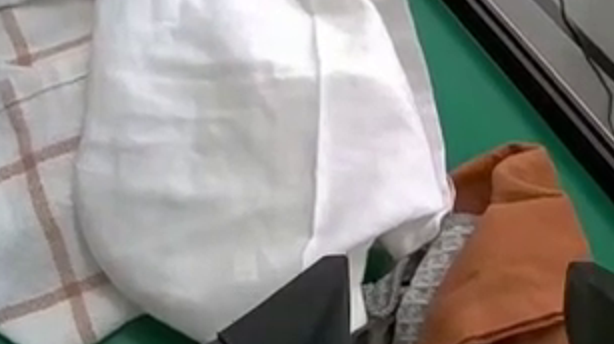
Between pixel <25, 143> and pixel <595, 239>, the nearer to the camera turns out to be pixel <25, 143>.
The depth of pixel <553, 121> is 0.44 m.
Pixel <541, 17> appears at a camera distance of 2.10 m.
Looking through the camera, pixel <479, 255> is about 0.25 m away.
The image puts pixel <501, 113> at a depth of 0.45 m.
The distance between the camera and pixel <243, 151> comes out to 0.29 m.
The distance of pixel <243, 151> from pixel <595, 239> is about 0.23 m.
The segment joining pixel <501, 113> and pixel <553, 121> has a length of 0.04 m.
